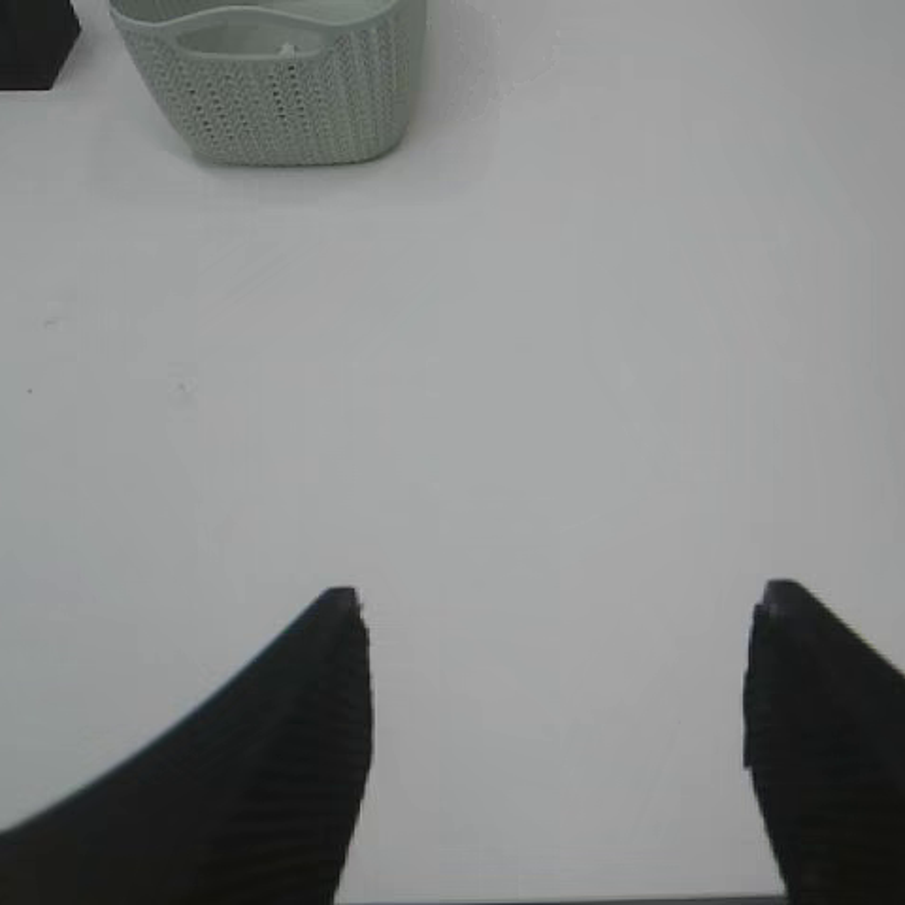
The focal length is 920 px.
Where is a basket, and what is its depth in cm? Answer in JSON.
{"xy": [281, 83], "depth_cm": 46.9}
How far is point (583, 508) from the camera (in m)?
0.39
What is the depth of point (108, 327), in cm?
44.8
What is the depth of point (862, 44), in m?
0.61
